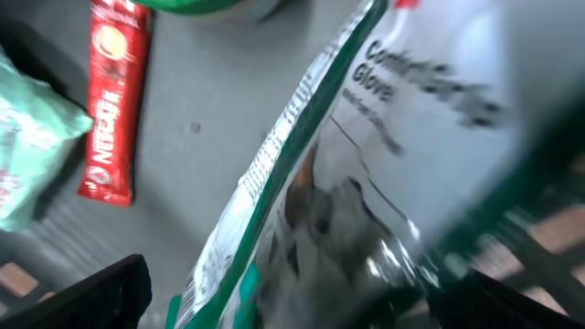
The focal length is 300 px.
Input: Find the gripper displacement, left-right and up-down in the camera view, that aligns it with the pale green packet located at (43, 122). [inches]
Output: 5 left and 1 up
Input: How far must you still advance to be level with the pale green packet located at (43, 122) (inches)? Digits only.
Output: 3
